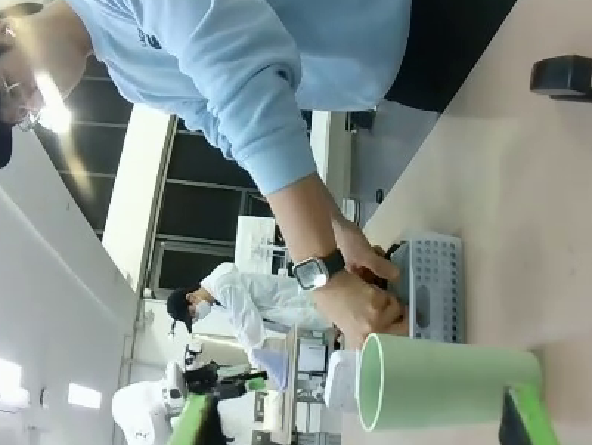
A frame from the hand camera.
true width of the cup at (442,380) (inches)	3
depth to the cup at (442,380) (inches)	17
